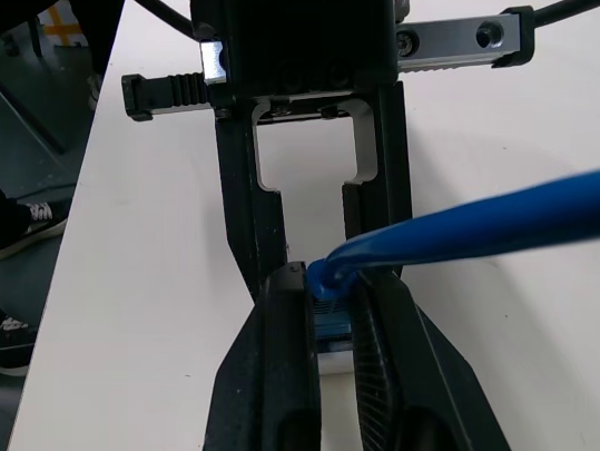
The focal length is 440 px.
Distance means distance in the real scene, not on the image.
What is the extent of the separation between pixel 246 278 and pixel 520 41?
9.8 centimetres

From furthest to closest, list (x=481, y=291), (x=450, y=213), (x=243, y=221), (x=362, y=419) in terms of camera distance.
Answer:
(x=481, y=291) > (x=243, y=221) > (x=362, y=419) > (x=450, y=213)

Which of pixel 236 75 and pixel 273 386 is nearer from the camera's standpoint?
pixel 273 386

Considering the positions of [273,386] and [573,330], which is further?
[573,330]

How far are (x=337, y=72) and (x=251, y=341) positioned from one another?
0.218 feet

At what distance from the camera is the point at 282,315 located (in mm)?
74

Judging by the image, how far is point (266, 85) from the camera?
0.343 feet

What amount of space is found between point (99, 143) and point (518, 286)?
8.41 inches

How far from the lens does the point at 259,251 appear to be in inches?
4.70

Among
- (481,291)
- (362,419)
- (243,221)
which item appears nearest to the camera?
(362,419)

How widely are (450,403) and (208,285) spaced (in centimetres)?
13.1

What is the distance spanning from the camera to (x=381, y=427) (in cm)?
6.6

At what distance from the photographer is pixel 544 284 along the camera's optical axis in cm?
17.0

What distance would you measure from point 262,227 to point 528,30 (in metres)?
0.089

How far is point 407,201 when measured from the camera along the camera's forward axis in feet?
0.399

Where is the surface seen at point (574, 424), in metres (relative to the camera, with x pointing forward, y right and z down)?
(0.141, 0.087, 0.063)

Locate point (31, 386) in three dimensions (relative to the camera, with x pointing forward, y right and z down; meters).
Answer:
(0.157, -0.100, 0.060)

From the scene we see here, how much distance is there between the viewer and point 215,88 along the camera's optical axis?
107 mm

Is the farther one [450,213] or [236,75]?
[236,75]

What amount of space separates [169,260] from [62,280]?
48 millimetres

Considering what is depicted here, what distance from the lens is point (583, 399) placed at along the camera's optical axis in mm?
145

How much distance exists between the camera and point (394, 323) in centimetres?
7.1

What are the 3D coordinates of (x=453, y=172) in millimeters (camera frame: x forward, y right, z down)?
(206, 70, -24)
